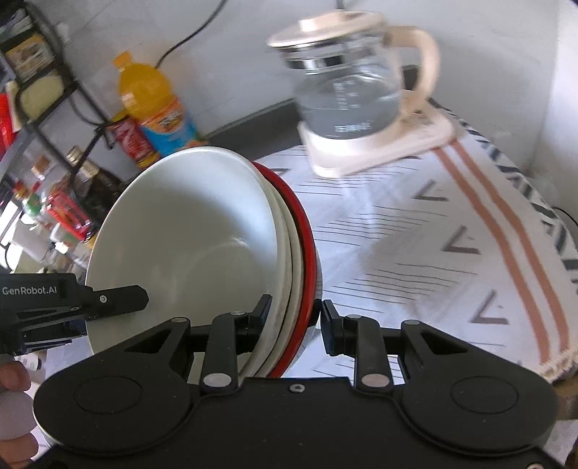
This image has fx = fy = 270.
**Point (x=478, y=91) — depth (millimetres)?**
Its depth is about 461 millimetres.

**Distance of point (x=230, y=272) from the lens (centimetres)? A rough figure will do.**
About 17 centimetres from the camera.

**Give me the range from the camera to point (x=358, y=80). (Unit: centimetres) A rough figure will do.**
I'd say 25 centimetres.

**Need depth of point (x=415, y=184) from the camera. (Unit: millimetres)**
Depth: 314 millimetres.

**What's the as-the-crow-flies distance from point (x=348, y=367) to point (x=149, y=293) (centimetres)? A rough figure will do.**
Around 18 centimetres.

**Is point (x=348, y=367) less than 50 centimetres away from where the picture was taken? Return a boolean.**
True

